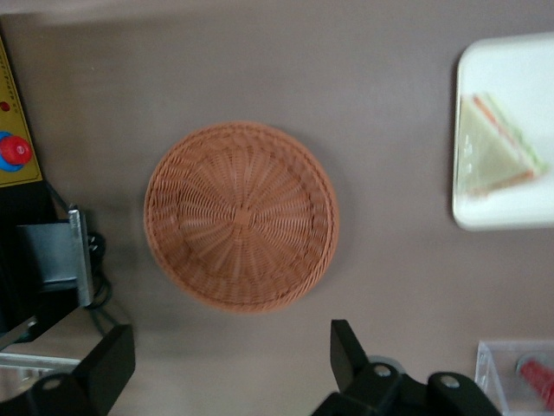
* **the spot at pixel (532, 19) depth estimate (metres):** 0.456
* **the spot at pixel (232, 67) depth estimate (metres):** 0.502
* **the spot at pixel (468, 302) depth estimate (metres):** 0.558
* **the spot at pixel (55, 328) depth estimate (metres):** 0.637
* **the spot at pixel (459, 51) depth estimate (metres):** 0.472
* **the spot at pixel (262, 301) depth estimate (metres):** 0.540
